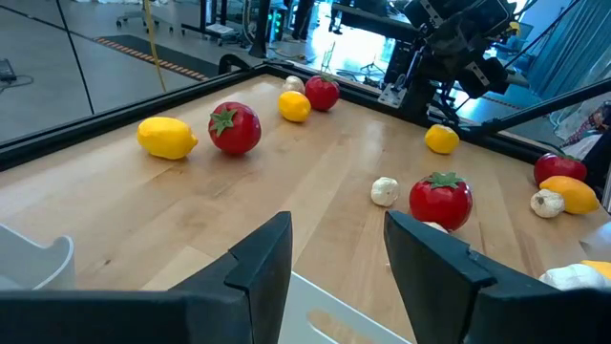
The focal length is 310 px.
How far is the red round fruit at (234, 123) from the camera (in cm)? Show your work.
True size ≈ 6.5 cm
Opposite edges: (234, 102), (234, 154)
Apparent size = 154 - 102 = 52 px
Depth = focal length · true size / apparent size = 310 · 6.5 / 52 = 38.8 cm
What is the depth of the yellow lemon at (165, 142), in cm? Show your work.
True size ≈ 4.8 cm
Opposite edges: (163, 156), (170, 118)
Apparent size = √((170 - 163)² + (156 - 118)²) = 39 px
Depth = focal length · true size / apparent size = 310 · 4.8 / 39 = 38.2 cm
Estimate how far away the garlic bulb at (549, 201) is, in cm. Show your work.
True size ≈ 4.2 cm
Opposite edges: (535, 213), (558, 194)
Apparent size = √((558 - 535)² + (213 - 194)²) = 30 px
Depth = focal length · true size / apparent size = 310 · 4.2 / 30 = 43.4 cm
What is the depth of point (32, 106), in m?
2.005
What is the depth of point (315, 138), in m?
0.523
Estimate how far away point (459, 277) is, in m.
0.063
